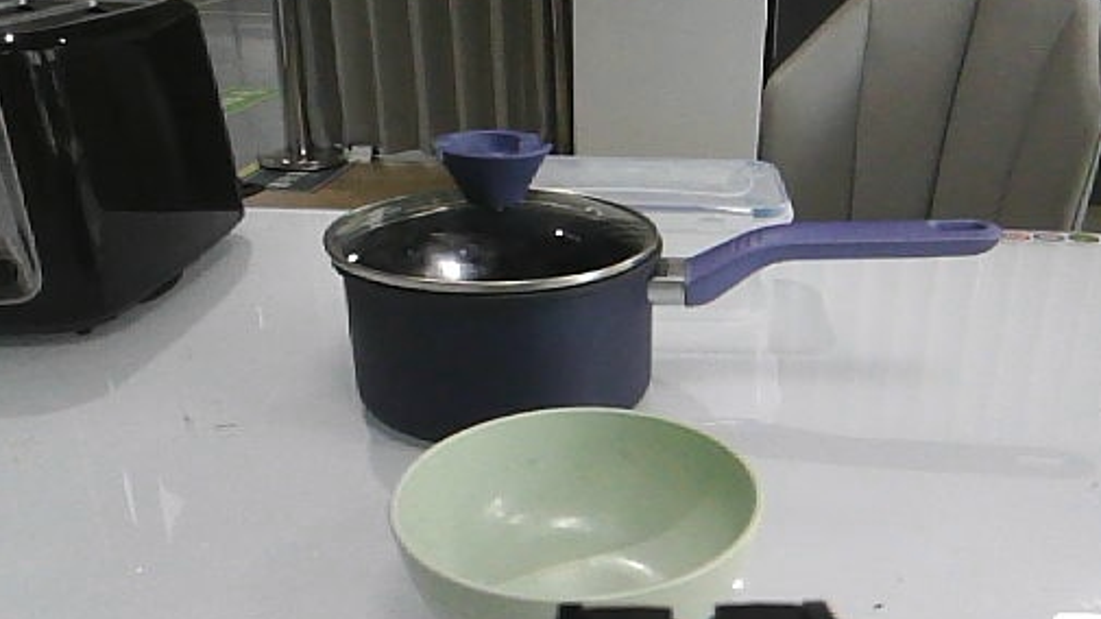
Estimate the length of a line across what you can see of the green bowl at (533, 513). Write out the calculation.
True size ≈ 13.0 cm
Edges: (403, 558), (760, 500)
Apparent size = sqrt((760 - 403)^2 + (558 - 500)^2) = 362 px
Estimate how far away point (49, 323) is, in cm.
63.6
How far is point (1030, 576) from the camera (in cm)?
45.7
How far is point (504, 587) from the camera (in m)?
0.440
